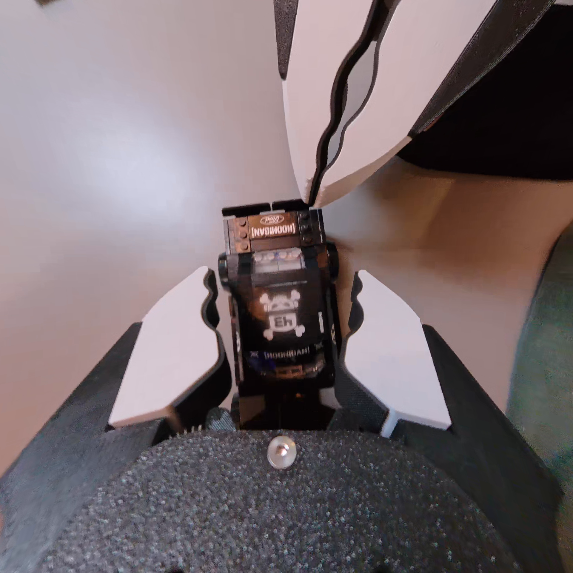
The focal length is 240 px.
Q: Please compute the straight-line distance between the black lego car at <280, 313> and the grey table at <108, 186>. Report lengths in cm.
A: 17.4 centimeters.
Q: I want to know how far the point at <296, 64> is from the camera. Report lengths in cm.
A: 9.7 centimeters.
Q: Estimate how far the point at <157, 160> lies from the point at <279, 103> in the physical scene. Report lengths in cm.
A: 10.8 centimeters.
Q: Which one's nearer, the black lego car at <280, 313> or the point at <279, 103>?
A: The black lego car at <280, 313>.
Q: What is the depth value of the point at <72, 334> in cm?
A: 17.9 centimeters.
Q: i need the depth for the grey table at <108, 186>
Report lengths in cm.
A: 19.0 centimeters.
